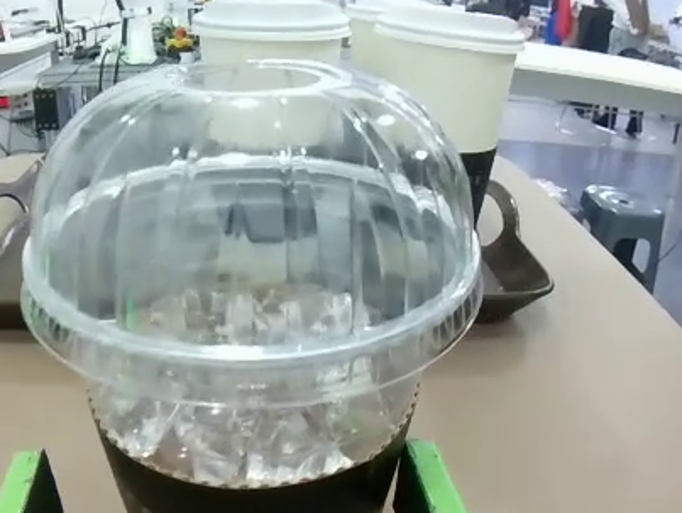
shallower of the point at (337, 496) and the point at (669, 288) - The point at (337, 496)
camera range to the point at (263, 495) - 108 mm
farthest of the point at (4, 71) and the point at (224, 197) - The point at (4, 71)
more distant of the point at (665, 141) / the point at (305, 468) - The point at (665, 141)
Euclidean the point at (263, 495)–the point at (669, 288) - 2637 mm
